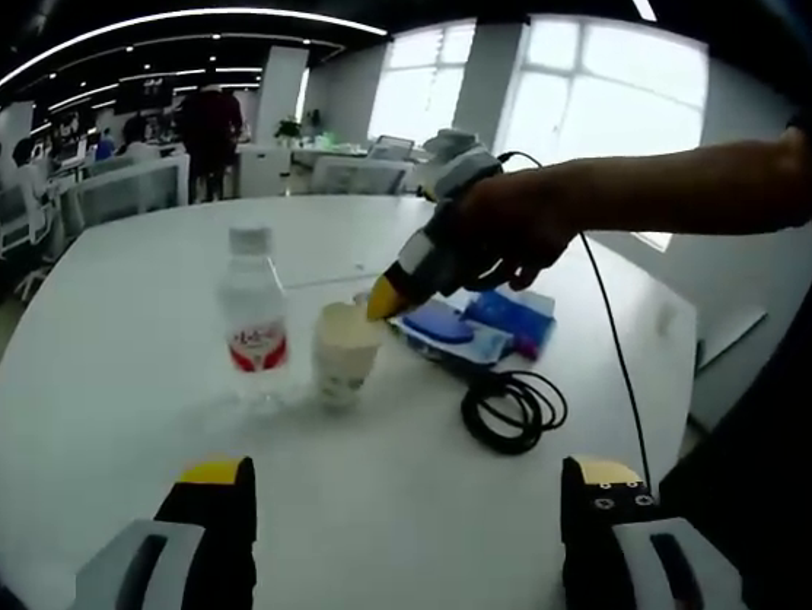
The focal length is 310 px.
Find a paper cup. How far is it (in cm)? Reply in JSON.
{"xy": [347, 342], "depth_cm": 25.8}
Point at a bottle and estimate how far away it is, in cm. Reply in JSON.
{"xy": [251, 294], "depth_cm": 19.2}
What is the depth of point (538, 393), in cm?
35.4
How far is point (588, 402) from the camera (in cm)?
36.7
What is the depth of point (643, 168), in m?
0.162
